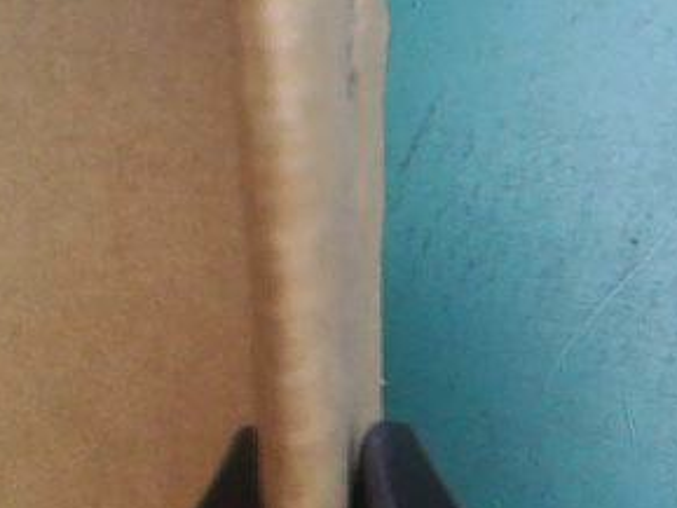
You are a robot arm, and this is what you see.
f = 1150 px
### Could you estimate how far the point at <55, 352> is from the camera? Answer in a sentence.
From the look of it, the point at <55, 352> is 195 millimetres from the camera.

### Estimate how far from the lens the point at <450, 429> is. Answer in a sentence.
The depth of the point at <450, 429> is 371 millimetres.

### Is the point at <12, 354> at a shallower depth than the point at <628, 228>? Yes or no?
Yes

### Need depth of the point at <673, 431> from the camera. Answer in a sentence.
The camera sees the point at <673, 431> at a depth of 357 millimetres.

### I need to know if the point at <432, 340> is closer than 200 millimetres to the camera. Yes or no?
No

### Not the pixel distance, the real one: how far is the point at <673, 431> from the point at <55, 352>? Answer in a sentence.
Between the point at <673, 431> and the point at <55, 352>, the distance is 223 millimetres.

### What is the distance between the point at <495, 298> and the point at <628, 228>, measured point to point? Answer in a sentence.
The distance from the point at <495, 298> to the point at <628, 228> is 48 millimetres.

